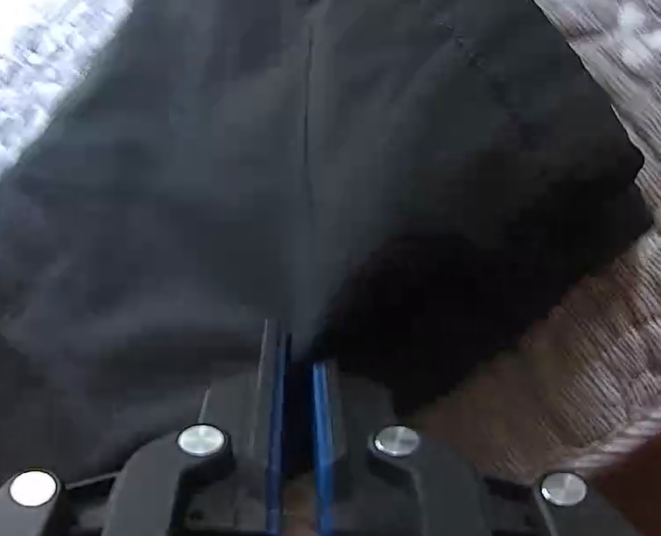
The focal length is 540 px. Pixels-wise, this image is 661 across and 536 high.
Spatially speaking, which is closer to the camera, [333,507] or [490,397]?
[333,507]

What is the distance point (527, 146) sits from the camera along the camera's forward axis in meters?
0.134

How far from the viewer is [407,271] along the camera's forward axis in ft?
0.451

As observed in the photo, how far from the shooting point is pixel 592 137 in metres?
0.130

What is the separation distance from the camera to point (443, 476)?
7.6 centimetres

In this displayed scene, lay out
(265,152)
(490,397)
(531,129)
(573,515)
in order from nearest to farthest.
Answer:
(573,515), (531,129), (490,397), (265,152)

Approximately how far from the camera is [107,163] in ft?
0.751

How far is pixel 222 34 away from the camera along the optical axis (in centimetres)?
21.2

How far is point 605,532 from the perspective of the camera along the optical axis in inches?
2.49

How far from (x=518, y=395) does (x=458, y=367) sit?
0.069 feet

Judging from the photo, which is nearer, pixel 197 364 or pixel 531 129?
pixel 531 129

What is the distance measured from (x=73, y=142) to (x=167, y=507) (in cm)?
22.5

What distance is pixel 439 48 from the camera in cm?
15.6

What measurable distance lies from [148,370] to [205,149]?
0.292ft

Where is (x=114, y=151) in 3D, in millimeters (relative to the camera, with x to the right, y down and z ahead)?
(-99, -52, 229)

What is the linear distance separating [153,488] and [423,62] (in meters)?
0.140

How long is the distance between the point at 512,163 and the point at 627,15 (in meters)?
0.086

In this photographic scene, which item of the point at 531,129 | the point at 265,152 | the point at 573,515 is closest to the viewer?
the point at 573,515

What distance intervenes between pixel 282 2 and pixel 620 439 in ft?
0.665

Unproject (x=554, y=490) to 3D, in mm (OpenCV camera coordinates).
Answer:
(34, 35, 72)

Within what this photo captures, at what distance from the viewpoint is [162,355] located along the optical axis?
0.194 meters

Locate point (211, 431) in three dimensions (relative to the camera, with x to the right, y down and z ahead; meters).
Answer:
(-0.020, 0.028, 0.087)

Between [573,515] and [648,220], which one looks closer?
[573,515]
